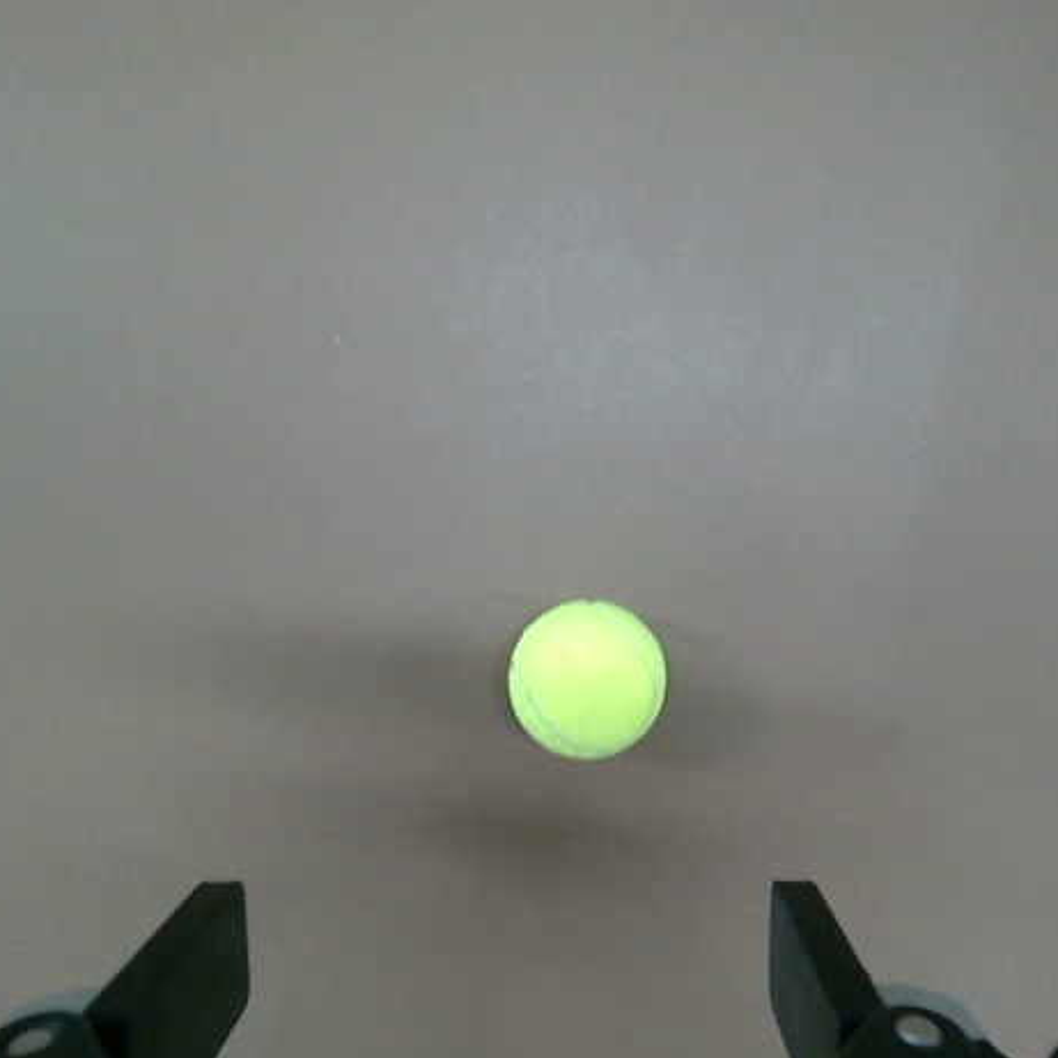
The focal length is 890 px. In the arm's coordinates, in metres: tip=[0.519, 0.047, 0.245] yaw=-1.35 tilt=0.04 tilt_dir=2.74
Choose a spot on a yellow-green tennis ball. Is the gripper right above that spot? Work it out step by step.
Yellow-green tennis ball: at (588, 671)
Going straight down, the gripper lands at: (554, 658)
Gap right in the picture ≈ 0.013 m
Gap up in the picture ≈ -0.005 m
Picture right, in the arm's axes = (cos(yaw), sin(yaw)) = (cos(-1.35), sin(-1.35)) = (0.219, -0.976)
Picture up, in the arm's axes = (-sin(yaw), cos(yaw)) = (0.976, 0.219)
Move = gap right × picture right + gap up × picture up = 0.013 × (0.219, -0.976) + (-0.005) × (0.976, 0.219) = (-0.002, -0.014) m
Goal = tip + move = (0.519, 0.047) + (-0.002, -0.014) = (0.517, 0.033) m
Distance to move = √((-0.002)² + (-0.014)²) = 0.014 m
Lined up (within 0.02 m)? 0.014 < 0.02, so yes
